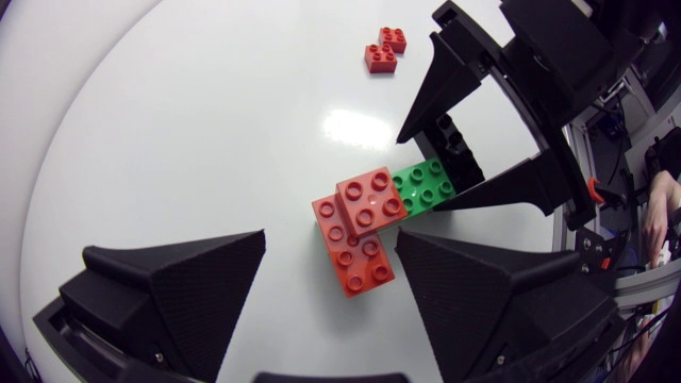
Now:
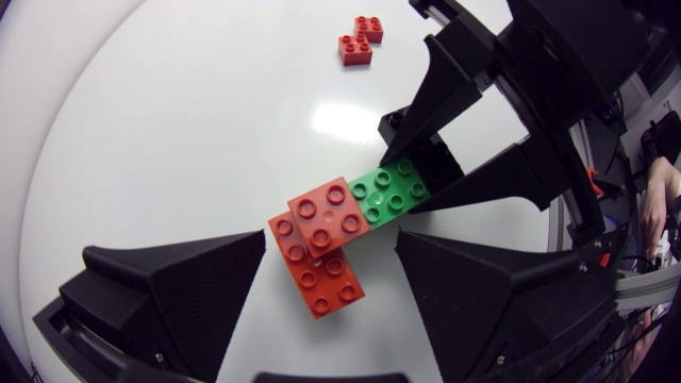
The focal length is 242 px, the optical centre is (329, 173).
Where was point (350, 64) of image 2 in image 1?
[376, 72]
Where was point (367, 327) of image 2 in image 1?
[386, 317]
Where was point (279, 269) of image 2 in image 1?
[305, 259]
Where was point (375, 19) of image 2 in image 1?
[398, 31]
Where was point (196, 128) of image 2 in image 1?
[226, 122]
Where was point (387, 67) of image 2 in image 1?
[410, 76]
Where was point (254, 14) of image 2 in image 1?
[282, 17]
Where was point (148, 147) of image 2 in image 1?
[174, 137]
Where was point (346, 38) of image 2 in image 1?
[373, 47]
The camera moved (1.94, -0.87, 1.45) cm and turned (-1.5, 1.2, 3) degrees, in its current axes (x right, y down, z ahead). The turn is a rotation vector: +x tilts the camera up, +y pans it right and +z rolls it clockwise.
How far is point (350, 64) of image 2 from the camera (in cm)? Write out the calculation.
In image 1: (376, 72)
Lens distortion: too large to triangulate
Depth by eye ~ 24.7 cm
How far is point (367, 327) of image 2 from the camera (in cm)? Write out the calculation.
In image 1: (386, 317)
Lens distortion: too large to triangulate
Depth by eye ~ 16.1 cm
